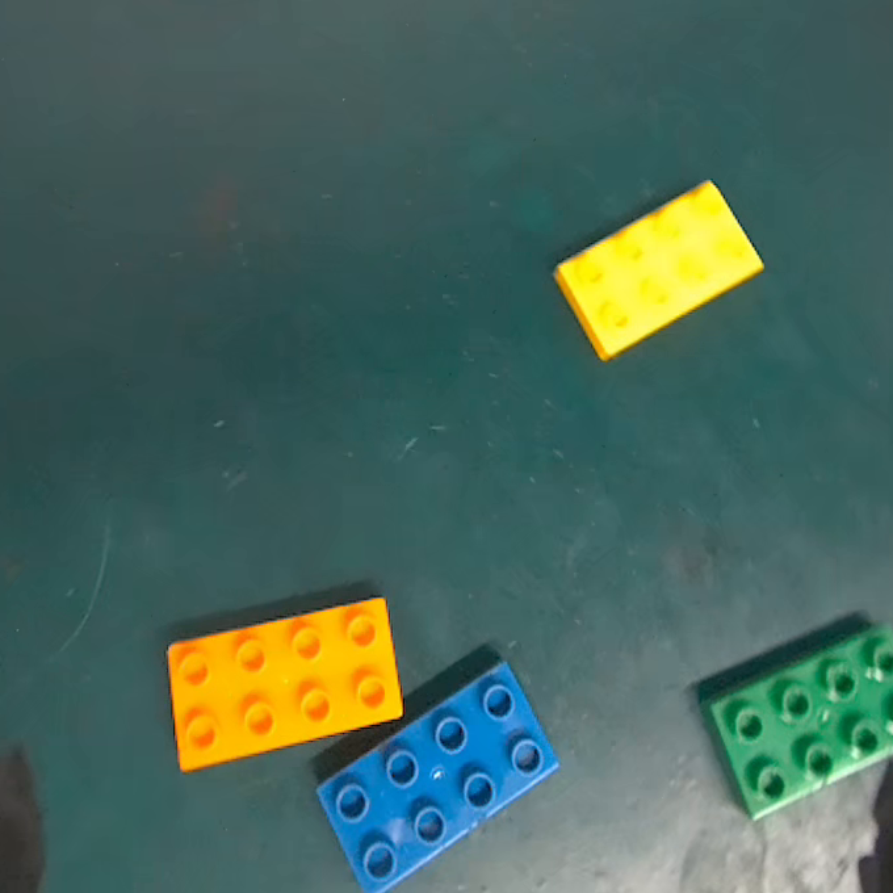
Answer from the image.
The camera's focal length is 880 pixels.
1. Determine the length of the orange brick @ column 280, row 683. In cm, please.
around 6.5 cm
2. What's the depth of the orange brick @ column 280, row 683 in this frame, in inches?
Close to 10.3 in.
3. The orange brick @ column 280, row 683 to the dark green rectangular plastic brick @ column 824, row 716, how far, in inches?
I get 6.5 in.
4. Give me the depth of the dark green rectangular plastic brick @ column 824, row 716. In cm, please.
That's 26.7 cm.
